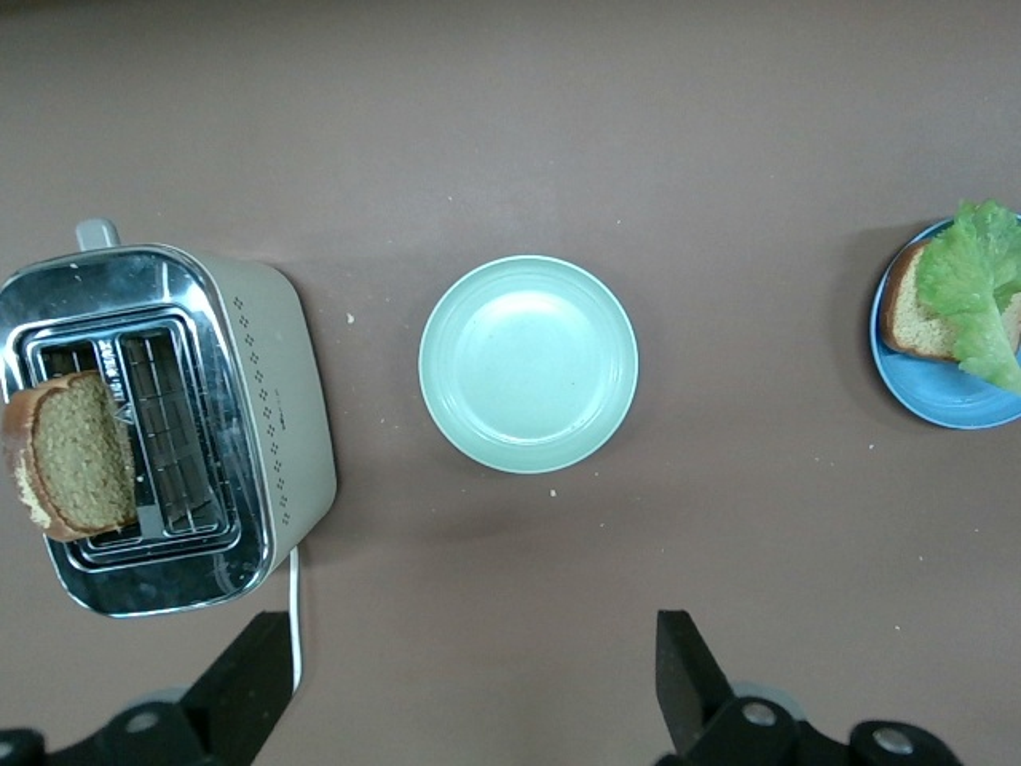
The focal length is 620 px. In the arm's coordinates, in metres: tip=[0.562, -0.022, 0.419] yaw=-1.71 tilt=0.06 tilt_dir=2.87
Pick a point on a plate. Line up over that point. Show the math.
Plate: pixel (530, 350)
Going straight down, the gripper lands at: (508, 387)
Error right in the picture ≈ 0.020 m
Error up in the picture ≈ 0.035 m
Picture right, in the arm's axes = (cos(yaw), sin(yaw)) = (cos(-1.71), sin(-1.71)) = (-0.139, -0.990)
Picture up, in the arm's axes = (-sin(yaw), cos(yaw)) = (0.990, -0.139)
Move = error right * picture right + error up * picture up = 0.020 * (-0.139, -0.990) + 0.035 * (0.990, -0.139) = (0.032, -0.025) m
New position = tip + move = (0.562, -0.022) + (0.032, -0.025) = (0.594, -0.047) m
Distance to move = sqrt(0.032^2 + (-0.025)^2) = 0.041 m
Already lined up (within 0.02 m)? 0.041 >= 0.02, so no
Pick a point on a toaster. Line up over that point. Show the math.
Toaster: pixel (197, 342)
Going straight down, the gripper lands at: (508, 387)
Error right in the picture ≈ -0.197 m
Error up in the picture ≈ 0.060 m
Picture right, in the arm's axes = (cos(yaw), sin(yaw)) = (cos(-1.71), sin(-1.71)) = (-0.139, -0.990)
Picture up, in the arm's axes = (-sin(yaw), cos(yaw)) = (0.990, -0.139)
Move = error right * picture right + error up * picture up = -0.197 * (-0.139, -0.990) + 0.060 * (0.990, -0.139) = (0.087, 0.187) m
New position = tip + move = (0.562, -0.022) + (0.087, 0.187) = (0.649, 0.165) m
Distance to move = sqrt(0.087^2 + 0.187^2) = 0.206 m
Already lined up (within 0.02 m)? 0.206 >= 0.02, so no
